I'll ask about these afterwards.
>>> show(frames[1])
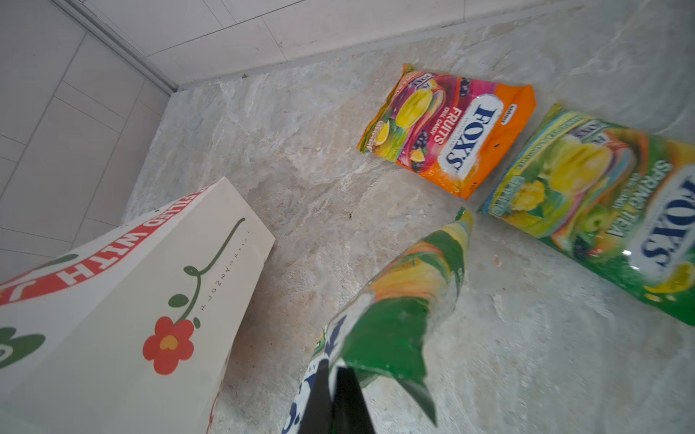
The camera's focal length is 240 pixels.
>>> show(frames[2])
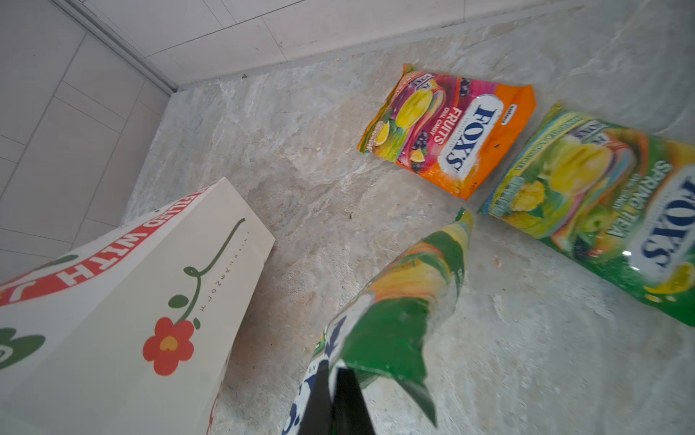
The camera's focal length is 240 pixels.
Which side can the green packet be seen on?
Right.

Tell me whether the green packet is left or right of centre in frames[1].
Right.

